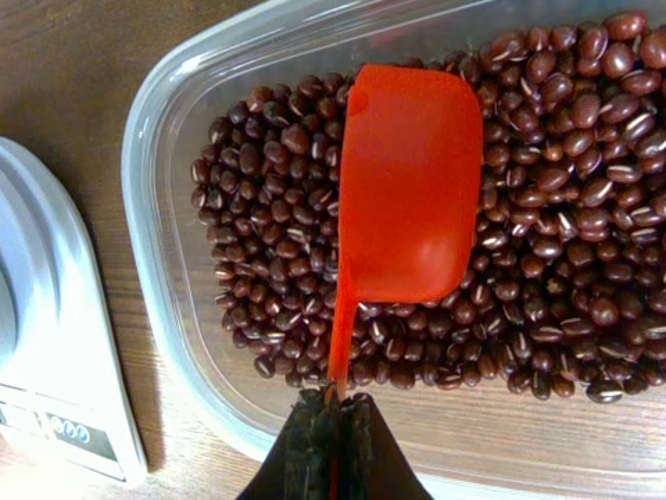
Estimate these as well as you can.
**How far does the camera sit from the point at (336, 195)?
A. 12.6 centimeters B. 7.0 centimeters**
A

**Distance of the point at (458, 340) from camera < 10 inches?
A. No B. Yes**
B

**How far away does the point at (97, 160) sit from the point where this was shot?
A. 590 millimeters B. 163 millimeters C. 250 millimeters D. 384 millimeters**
C

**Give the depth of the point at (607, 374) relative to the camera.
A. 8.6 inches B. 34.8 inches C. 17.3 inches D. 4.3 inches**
D

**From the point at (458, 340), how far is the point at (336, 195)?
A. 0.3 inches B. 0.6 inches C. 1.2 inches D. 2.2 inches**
D

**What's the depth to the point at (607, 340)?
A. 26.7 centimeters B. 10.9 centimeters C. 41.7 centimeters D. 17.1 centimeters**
B

